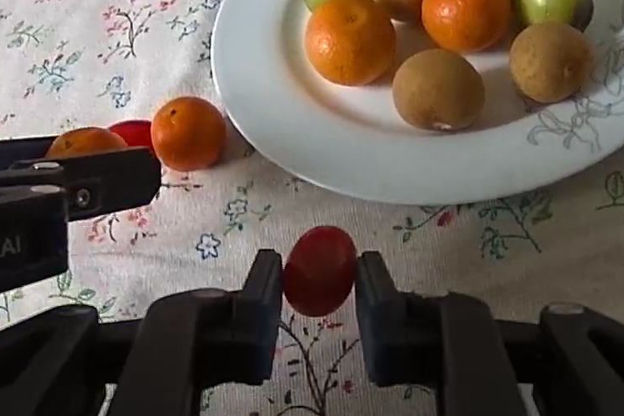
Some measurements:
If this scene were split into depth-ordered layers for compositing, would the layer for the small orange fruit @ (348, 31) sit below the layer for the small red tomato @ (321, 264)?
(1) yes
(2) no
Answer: (1) yes
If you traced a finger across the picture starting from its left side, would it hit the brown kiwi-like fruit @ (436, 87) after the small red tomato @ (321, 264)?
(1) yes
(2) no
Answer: (1) yes
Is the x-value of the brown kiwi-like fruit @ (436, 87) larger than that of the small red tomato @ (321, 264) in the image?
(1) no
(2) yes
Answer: (2) yes
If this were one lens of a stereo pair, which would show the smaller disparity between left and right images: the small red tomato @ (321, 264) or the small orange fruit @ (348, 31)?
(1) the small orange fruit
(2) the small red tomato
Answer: (1) the small orange fruit
